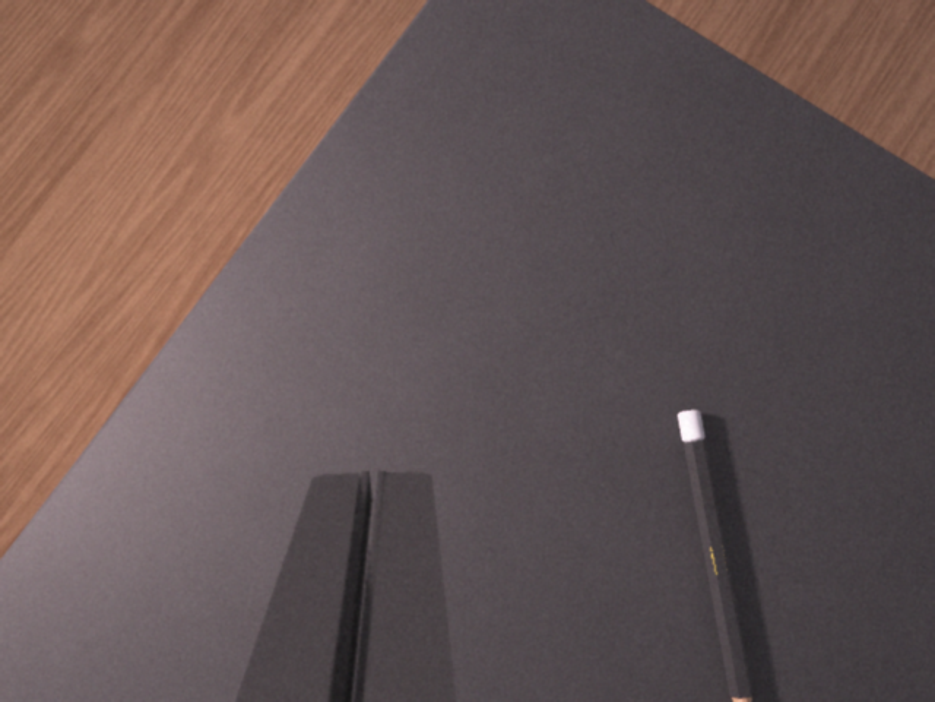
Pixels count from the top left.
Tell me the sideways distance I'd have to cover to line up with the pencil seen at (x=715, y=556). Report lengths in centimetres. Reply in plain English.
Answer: The off-center distance of the pencil seen at (x=715, y=556) from the gripper centerline is 12.3 centimetres to the right.
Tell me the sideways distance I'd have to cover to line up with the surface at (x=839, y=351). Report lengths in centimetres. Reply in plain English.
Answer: The off-center distance of the surface at (x=839, y=351) from the gripper centerline is 19.1 centimetres to the right.
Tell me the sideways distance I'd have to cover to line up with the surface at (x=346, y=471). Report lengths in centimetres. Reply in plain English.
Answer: The off-center distance of the surface at (x=346, y=471) from the gripper centerline is 3.6 centimetres to the left.
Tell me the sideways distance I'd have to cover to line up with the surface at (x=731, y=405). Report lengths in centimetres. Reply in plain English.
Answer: The off-center distance of the surface at (x=731, y=405) from the gripper centerline is 13.8 centimetres to the right.
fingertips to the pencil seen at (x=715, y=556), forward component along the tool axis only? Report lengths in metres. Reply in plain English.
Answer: The remaining forward travel before the fingers are even with the pencil seen at (x=715, y=556) is 0.150 metres.
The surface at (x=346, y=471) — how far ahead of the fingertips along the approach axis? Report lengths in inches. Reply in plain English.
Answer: Looking down the gripper's axis, the fingertips are behind the surface at (x=346, y=471) by 7.2 inches.
